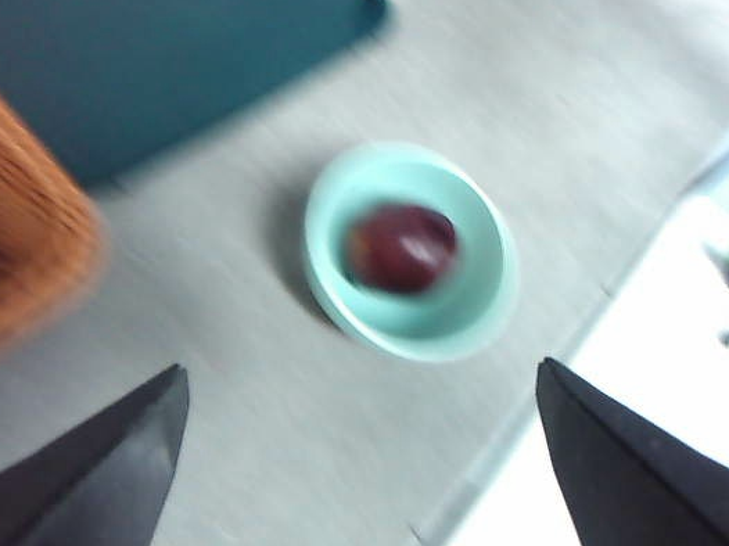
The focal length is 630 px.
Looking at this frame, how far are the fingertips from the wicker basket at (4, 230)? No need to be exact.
About 24cm from the wicker basket at (4, 230).

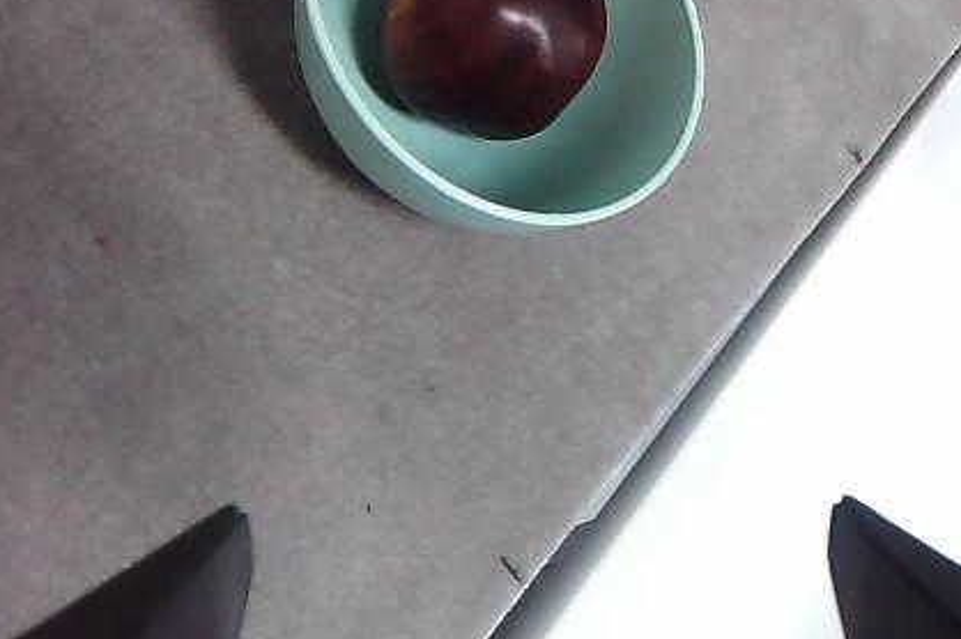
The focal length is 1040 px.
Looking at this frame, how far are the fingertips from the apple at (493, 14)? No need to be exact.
About 18cm from the apple at (493, 14).

